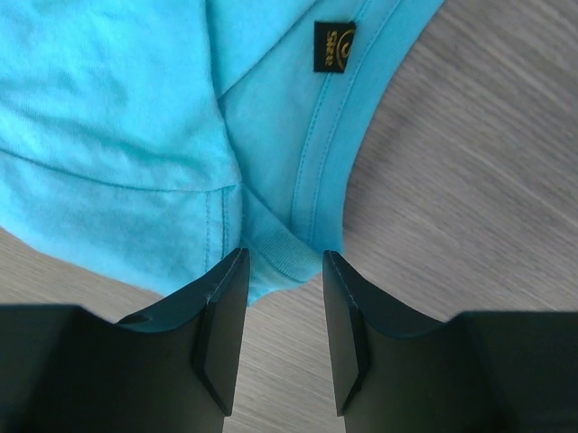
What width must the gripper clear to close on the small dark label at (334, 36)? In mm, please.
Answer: 13 mm.
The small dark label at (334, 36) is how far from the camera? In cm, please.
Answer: 12.3 cm.
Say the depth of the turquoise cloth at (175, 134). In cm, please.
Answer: 12.8 cm.
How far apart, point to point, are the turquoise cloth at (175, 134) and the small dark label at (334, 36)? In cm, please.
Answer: 6.6 cm.
